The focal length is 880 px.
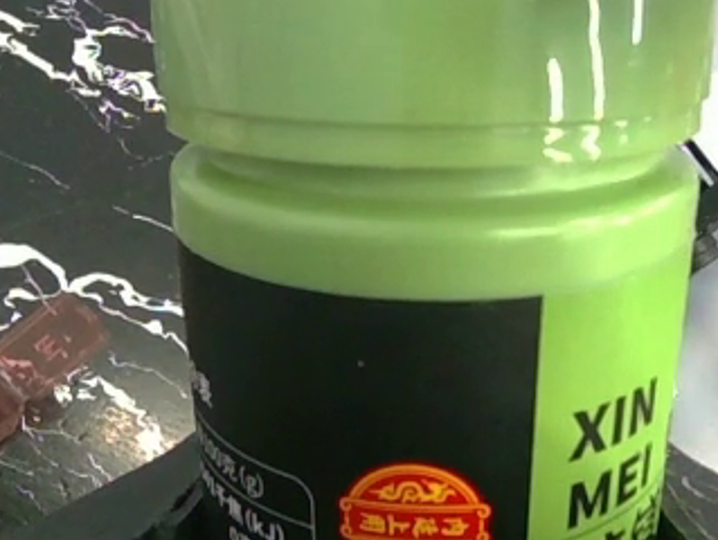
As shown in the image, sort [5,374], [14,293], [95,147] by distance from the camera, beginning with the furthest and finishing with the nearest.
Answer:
[95,147], [14,293], [5,374]

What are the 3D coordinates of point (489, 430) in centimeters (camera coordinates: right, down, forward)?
(1.1, 1.3, 6.9)

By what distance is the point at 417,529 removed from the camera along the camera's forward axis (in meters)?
0.072

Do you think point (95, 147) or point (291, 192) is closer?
point (291, 192)

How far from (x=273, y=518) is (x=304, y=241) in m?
0.027

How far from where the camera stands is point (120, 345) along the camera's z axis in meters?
0.402

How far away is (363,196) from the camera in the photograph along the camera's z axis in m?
0.066

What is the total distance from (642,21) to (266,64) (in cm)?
2.8

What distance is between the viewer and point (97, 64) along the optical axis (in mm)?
487

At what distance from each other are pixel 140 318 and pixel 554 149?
0.369 meters

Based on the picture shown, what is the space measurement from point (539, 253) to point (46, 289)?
0.369 metres

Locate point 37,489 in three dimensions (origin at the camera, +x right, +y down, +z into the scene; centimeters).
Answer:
(-12.5, 8.6, 35.2)

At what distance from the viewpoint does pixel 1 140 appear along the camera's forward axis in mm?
433

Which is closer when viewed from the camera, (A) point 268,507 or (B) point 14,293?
(A) point 268,507

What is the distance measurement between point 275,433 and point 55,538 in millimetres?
27

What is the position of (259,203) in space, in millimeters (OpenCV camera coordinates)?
(-7, -5, 69)

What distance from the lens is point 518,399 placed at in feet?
0.226

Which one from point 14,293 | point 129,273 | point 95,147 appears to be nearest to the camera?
point 14,293

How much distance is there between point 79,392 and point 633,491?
33.5 centimetres

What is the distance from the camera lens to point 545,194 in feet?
0.215

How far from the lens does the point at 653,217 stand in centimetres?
6.9

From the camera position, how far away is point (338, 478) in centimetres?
7.2

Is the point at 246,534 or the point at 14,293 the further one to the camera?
the point at 14,293
